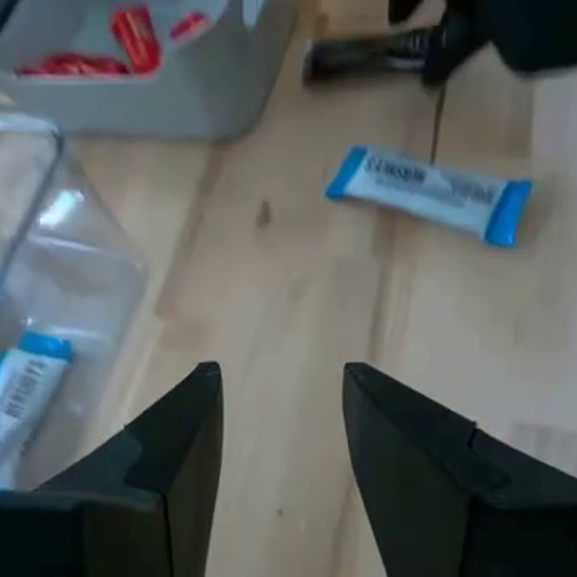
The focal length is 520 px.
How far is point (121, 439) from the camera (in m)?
0.07
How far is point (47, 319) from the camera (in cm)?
30.4
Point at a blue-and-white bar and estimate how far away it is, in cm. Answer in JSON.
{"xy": [430, 193], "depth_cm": 25.0}
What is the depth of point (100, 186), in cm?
33.8
